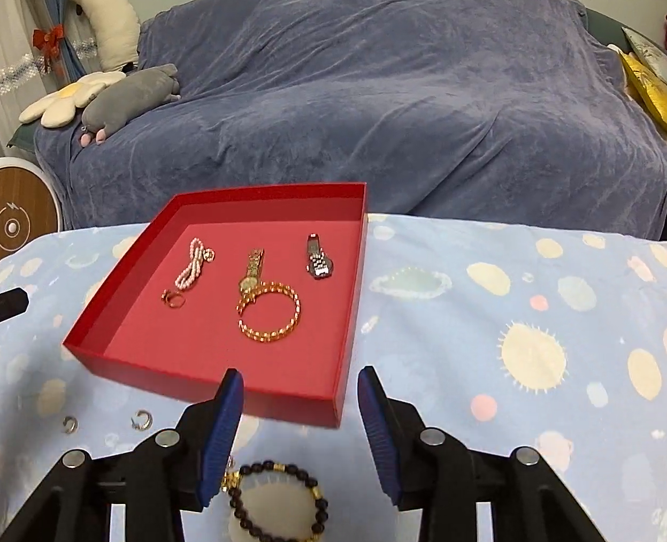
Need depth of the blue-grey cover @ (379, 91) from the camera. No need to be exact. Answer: It's about 798mm away.
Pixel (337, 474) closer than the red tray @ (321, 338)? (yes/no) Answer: Yes.
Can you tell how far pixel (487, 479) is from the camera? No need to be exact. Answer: Close to 65mm.
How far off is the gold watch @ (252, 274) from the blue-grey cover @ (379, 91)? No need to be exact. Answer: They're about 718mm apart.
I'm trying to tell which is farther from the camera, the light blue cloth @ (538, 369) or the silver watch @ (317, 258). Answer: The silver watch is further.
